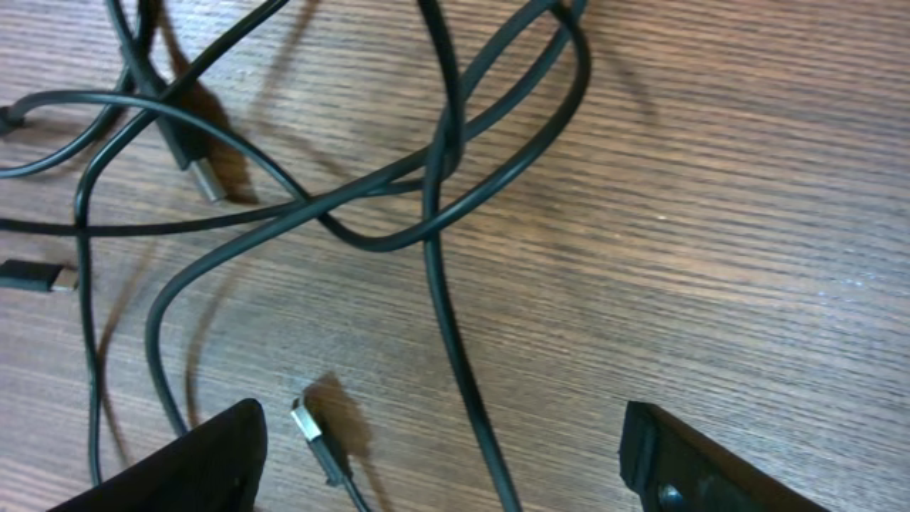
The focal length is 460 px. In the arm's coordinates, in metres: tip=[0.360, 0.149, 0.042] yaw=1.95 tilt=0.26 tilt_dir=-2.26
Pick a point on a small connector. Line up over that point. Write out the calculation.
Small connector: at (323, 443)
Spot straight below the gripper: (472, 331)
Error right in the picture ≈ -0.048 m
Error up in the picture ≈ -0.039 m
Picture right, in the arm's axes = (cos(yaw), sin(yaw)) = (cos(1.95), sin(1.95)) = (-0.370, 0.929)
Picture up, in the arm's axes = (-sin(yaw), cos(yaw)) = (-0.929, -0.370)
Move = error right × picture right + error up × picture up = -0.048 × (-0.370, 0.929) + (-0.039) × (-0.929, -0.370) = (0.054, -0.030) m
New position = tip + move = (0.360, 0.149) + (0.054, -0.030) = (0.414, 0.119) m
Length of the move = √(0.054² + (-0.030)²) = 0.062 m
Already lined up (within 0.02 m)? 0.062 ≥ 0.02, so no
